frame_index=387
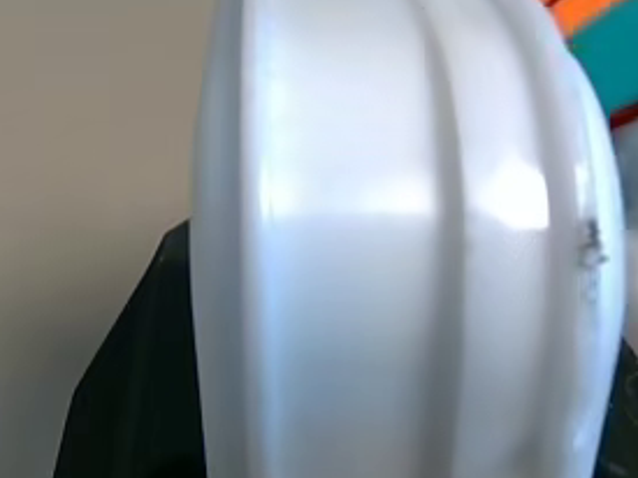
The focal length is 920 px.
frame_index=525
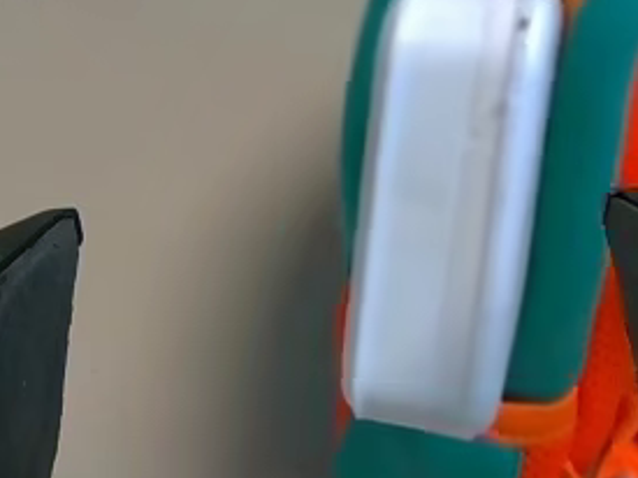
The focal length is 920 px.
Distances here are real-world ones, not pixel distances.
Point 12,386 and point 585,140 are 127 millimeters apart.
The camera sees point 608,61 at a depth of 179 millimeters.
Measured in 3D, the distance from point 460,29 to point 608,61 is 35 millimeters.
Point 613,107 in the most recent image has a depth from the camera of 182 millimeters.
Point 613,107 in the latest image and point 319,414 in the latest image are 202 millimeters apart.
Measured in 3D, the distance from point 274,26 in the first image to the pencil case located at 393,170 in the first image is 17 millimeters.
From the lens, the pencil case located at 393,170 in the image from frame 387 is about 70 millimeters away.
